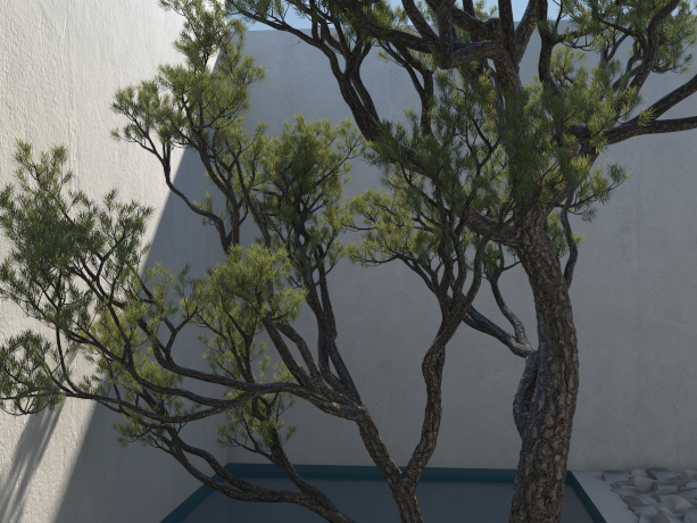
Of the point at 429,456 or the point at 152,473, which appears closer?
the point at 429,456

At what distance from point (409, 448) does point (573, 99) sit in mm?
4183

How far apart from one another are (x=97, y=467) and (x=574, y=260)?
78.3 inches

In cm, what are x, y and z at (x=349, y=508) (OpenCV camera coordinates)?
(1, 132, 532)

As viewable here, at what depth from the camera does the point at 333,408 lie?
3186 mm

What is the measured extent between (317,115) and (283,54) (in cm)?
45

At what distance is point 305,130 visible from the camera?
3959 millimetres

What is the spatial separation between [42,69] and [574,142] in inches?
72.9

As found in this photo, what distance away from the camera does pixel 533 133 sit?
2598mm

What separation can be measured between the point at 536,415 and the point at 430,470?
309 centimetres

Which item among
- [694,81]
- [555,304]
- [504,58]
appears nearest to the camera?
[694,81]

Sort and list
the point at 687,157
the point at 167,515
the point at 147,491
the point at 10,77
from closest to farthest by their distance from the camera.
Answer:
1. the point at 10,77
2. the point at 147,491
3. the point at 167,515
4. the point at 687,157

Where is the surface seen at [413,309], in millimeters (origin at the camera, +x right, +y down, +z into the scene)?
(403, 304, 6300)

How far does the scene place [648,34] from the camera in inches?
98.0

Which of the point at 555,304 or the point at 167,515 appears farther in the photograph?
the point at 167,515

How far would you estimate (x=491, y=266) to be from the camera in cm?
395

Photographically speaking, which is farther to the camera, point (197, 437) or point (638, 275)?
point (638, 275)

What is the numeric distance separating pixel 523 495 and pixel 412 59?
1.44 m

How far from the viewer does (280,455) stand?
3.60 m

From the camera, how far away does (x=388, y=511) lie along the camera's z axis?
5.27m

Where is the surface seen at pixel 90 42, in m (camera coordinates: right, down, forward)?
(-1.00, -0.85, 3.89)

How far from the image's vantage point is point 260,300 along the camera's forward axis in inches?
114

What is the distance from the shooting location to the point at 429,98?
2.95 m
